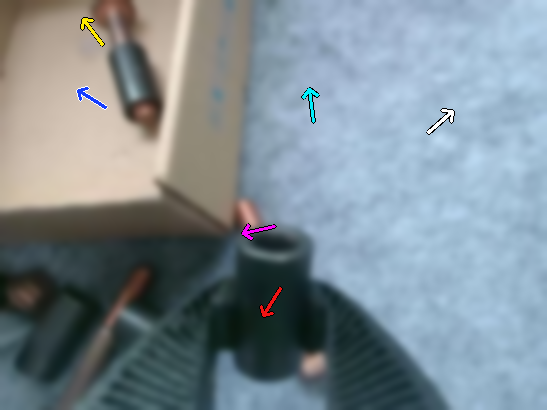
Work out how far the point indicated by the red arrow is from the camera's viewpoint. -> 4 inches
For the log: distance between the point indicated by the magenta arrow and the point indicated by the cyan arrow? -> 4 inches
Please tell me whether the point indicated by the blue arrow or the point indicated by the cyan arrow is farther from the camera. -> the point indicated by the blue arrow
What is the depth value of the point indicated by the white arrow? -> 7 inches
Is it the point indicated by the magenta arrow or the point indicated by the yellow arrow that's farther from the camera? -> the point indicated by the yellow arrow
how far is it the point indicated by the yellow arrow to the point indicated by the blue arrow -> 2 inches
